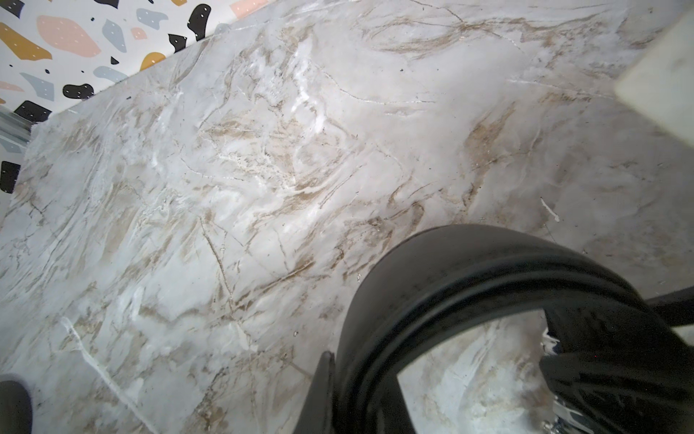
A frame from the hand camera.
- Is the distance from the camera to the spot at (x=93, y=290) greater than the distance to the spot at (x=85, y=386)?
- yes
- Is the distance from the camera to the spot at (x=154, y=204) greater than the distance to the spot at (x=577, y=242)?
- yes
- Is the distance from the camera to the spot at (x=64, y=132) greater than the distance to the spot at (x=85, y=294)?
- yes
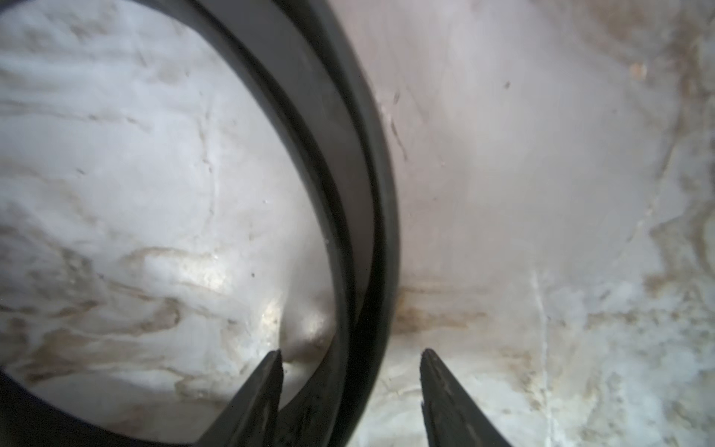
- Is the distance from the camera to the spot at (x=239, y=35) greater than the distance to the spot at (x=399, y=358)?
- no
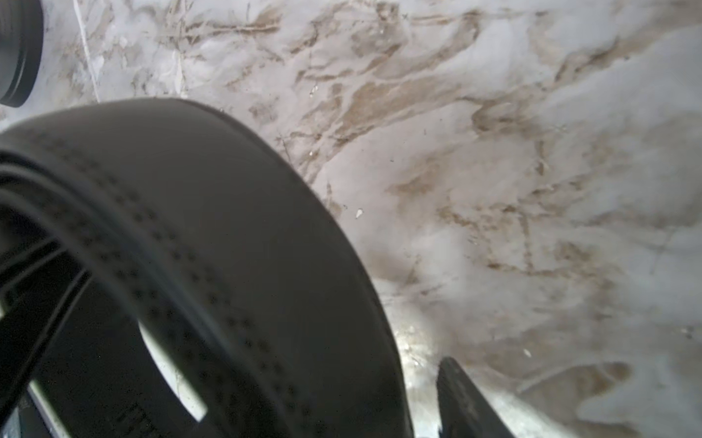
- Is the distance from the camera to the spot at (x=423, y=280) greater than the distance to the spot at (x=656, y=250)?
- yes
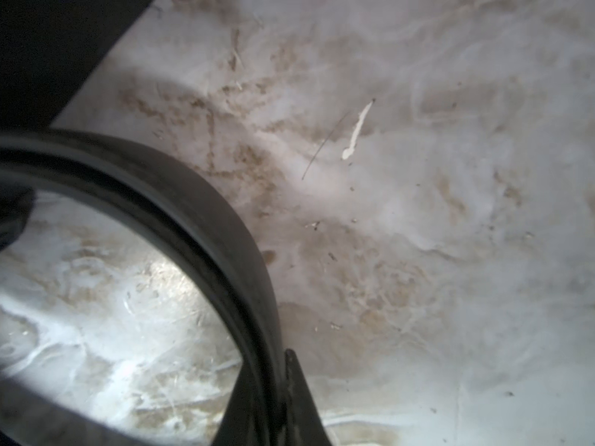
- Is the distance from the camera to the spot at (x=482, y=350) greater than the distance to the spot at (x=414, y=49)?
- yes
